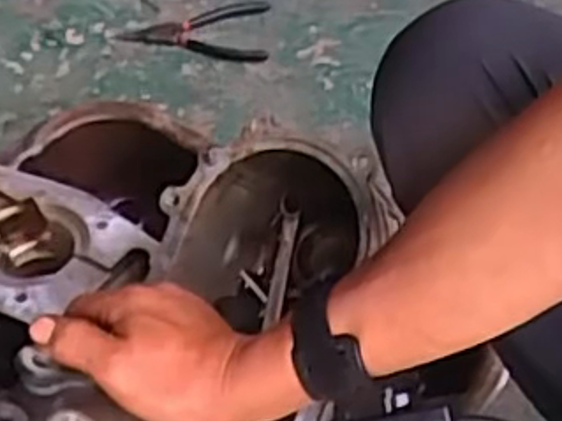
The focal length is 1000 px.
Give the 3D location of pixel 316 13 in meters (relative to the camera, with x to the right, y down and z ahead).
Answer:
(0.040, -0.222, 1.122)

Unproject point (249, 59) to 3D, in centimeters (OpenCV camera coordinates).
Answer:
(-3.3, -16.1, 106.9)

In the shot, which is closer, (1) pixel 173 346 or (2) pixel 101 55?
(1) pixel 173 346

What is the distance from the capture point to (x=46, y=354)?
1.749 ft

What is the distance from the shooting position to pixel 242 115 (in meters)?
1.019

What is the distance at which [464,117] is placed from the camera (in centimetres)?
47.7

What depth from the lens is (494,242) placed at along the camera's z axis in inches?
16.64

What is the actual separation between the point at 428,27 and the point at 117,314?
0.724 ft

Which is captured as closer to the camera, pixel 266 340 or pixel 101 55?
pixel 266 340

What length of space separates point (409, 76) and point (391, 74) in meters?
0.015

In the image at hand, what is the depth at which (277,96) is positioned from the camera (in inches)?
40.71

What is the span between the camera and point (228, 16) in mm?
1112

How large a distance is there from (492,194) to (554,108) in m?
0.046

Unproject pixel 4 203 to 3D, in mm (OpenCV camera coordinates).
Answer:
(-205, -6, 789)

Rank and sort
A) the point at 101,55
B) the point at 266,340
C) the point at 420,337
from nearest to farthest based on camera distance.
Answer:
the point at 420,337 < the point at 266,340 < the point at 101,55

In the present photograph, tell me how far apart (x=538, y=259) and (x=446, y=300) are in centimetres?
4.7

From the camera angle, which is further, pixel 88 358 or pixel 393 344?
pixel 88 358

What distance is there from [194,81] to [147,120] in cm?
19.2

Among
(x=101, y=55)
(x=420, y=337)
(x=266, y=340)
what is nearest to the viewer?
(x=420, y=337)

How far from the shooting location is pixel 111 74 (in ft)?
3.468

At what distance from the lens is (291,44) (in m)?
1.088

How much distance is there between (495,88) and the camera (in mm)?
466

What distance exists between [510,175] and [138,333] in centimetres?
21.0
